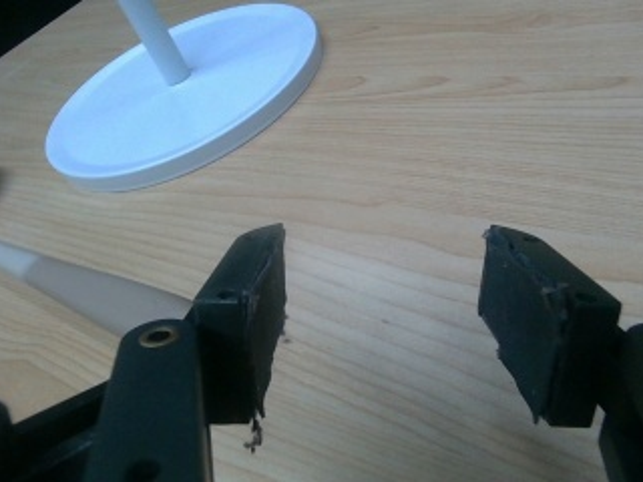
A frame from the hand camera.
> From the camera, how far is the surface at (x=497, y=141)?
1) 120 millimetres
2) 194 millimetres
2
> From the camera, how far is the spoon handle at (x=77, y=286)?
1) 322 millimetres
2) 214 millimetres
2
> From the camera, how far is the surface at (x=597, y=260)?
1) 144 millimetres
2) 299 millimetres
1
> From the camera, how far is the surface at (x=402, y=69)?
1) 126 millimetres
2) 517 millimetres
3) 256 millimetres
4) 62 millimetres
3
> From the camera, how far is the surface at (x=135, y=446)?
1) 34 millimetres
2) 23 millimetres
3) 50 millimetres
3
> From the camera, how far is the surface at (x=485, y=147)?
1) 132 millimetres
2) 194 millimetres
2
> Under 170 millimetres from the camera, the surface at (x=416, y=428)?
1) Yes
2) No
1
